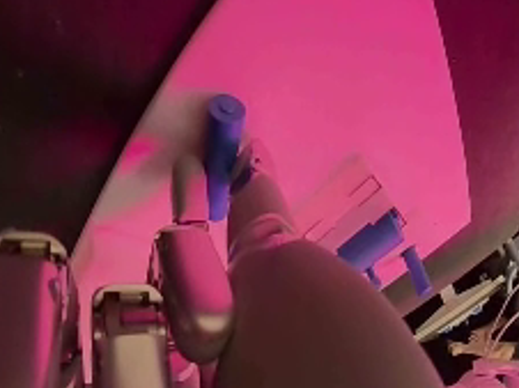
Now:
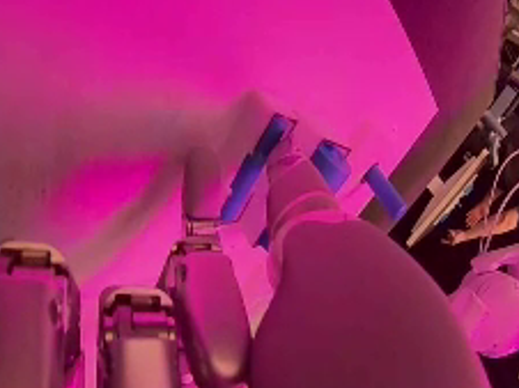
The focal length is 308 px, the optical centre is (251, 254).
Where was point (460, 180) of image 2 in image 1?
[472, 297]
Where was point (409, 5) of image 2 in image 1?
[471, 129]
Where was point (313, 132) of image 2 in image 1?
[387, 198]
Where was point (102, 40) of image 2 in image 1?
[300, 75]
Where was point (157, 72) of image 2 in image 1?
[317, 111]
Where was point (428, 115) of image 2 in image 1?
[461, 222]
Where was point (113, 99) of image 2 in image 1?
[287, 115]
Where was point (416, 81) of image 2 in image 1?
[461, 189]
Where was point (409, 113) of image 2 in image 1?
[449, 213]
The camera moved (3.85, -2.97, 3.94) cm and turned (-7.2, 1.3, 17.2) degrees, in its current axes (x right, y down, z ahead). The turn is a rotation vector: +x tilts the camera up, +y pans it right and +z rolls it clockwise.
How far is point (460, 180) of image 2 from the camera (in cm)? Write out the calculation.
Same point in image 1: (472, 297)
Lens distortion: too large to triangulate
Depth by eye ≈ 133.6 cm
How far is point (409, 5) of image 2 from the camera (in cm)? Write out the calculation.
Same point in image 1: (471, 129)
Lens distortion: too large to triangulate
Depth by eye ≈ 14.5 cm
